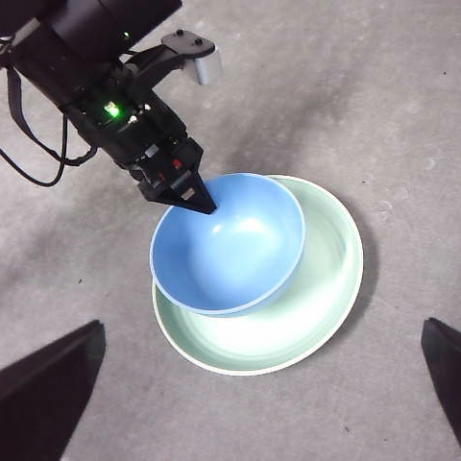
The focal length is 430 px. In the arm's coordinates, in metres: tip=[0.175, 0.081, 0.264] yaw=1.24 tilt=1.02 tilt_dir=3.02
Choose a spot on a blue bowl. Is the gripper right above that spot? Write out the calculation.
Blue bowl: pixel (222, 263)
Going straight down, the gripper lands at: (370, 457)
Offset right in the picture: about -0.114 m
Offset up in the picture: about 0.167 m
Picture right, in the arm's axes = (cos(yaw), sin(yaw)) = (cos(1.24), sin(1.24)) = (0.325, 0.946)
Picture up, in the arm's axes = (-sin(yaw), cos(yaw)) = (-0.946, 0.325)
Move = offset right * picture right + offset up * picture up = -0.114 * (0.325, 0.946) + 0.167 * (-0.946, 0.325) = (-0.195, -0.054) m
Goal = tip + move = (0.175, 0.081) + (-0.195, -0.054) = (-0.020, 0.027) m
Distance to move = sqrt((-0.195)^2 + (-0.054)^2) = 0.202 m
Lined up (within 0.02 m)? 0.202 >= 0.02, so no
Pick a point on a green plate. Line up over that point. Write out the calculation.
Green plate: pixel (262, 341)
Going straight down, the gripper lands at: (370, 457)
Offset right in the picture: about -0.080 m
Offset up in the picture: about 0.093 m
Picture right, in the arm's axes = (cos(yaw), sin(yaw)) = (cos(1.24), sin(1.24)) = (0.325, 0.946)
Picture up, in the arm's axes = (-sin(yaw), cos(yaw)) = (-0.946, 0.325)
Move = offset right * picture right + offset up * picture up = -0.080 * (0.325, 0.946) + 0.093 * (-0.946, 0.325) = (-0.114, -0.045) m
Goal = tip + move = (0.175, 0.081) + (-0.114, -0.045) = (0.061, 0.036) m
Distance to move = sqrt((-0.114)^2 + (-0.045)^2) = 0.123 m
Lined up before the move (within 0.02 m)? 0.123 >= 0.02, so no
